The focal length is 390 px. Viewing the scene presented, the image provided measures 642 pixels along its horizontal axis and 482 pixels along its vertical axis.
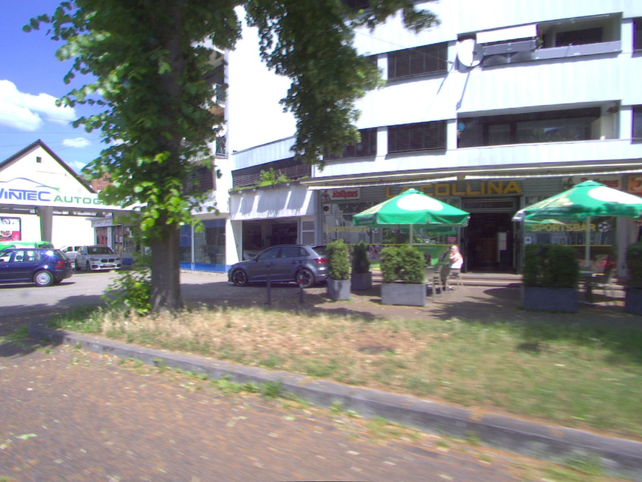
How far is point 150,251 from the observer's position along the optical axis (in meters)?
6.66

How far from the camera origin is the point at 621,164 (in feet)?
37.7

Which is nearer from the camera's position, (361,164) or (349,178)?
(349,178)

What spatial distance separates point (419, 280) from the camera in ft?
29.7

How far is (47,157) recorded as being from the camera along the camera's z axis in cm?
4537

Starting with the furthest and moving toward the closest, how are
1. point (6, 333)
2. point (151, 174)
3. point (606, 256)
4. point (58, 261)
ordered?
point (58, 261)
point (606, 256)
point (6, 333)
point (151, 174)

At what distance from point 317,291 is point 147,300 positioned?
20.9 feet

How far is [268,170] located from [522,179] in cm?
1364

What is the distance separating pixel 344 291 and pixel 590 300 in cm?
608

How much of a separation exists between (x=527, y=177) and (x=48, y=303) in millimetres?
14267

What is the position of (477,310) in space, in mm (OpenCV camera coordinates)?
(3395, 1447, 8492)

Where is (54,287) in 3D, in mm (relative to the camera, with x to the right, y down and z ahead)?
(-9785, 1631, 14455)

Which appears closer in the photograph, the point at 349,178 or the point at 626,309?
the point at 626,309

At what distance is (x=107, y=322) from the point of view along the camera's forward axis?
19.2ft

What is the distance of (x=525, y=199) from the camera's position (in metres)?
13.2

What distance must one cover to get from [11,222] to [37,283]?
115 feet

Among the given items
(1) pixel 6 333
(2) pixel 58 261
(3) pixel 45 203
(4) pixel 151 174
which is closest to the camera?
(4) pixel 151 174

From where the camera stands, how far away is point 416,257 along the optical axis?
29.6 feet

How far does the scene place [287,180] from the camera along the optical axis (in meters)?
17.0

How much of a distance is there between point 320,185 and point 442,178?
14.9 ft

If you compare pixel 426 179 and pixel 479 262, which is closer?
pixel 426 179

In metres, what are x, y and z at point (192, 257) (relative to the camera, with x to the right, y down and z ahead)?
(-7.50, 0.92, 23.01)

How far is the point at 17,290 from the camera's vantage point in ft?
44.5
